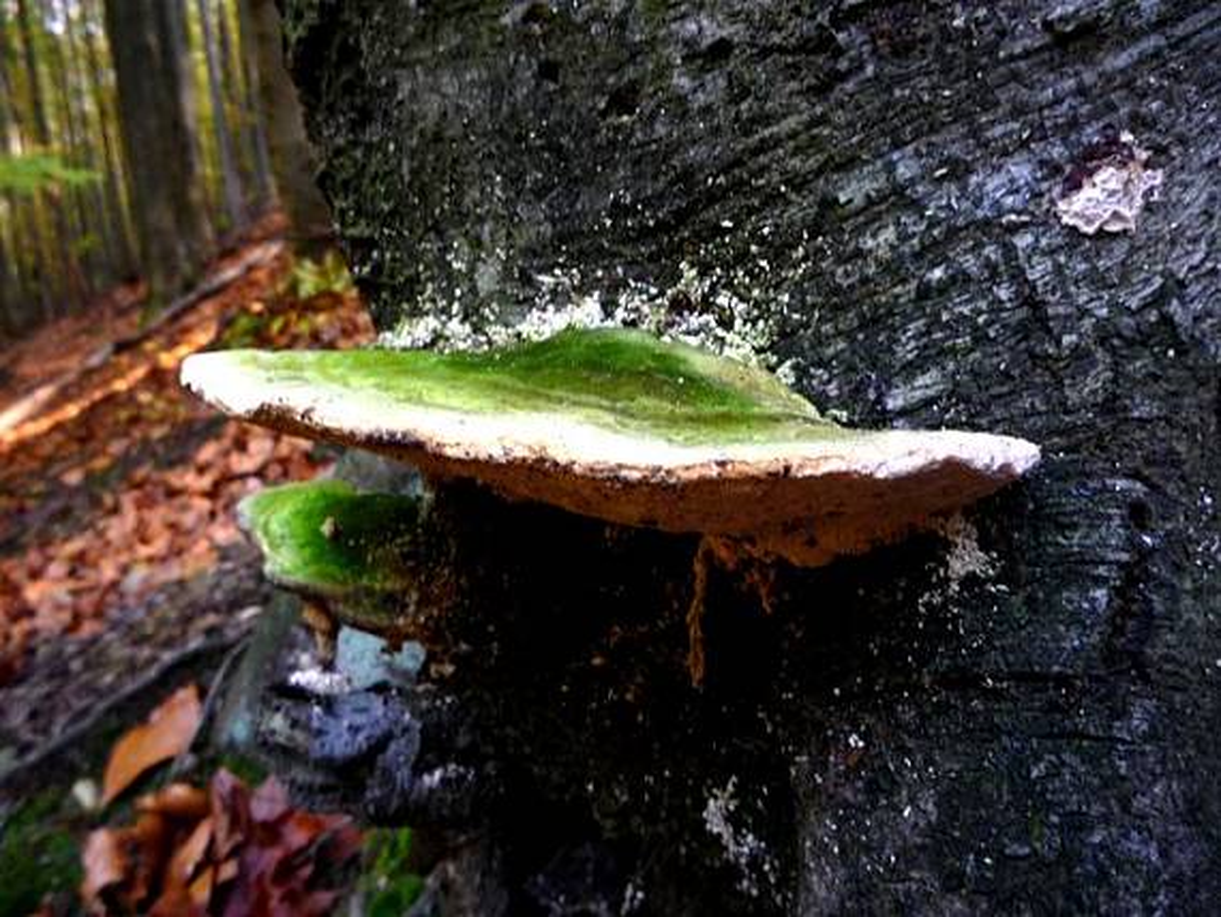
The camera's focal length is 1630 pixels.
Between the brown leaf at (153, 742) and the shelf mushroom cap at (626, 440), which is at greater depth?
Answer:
The brown leaf, by depth.
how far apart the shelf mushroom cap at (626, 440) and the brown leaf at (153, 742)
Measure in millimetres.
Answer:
Best guess: 581 millimetres.
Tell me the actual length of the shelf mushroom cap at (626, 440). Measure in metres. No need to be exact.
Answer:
I'd say 0.19 metres.
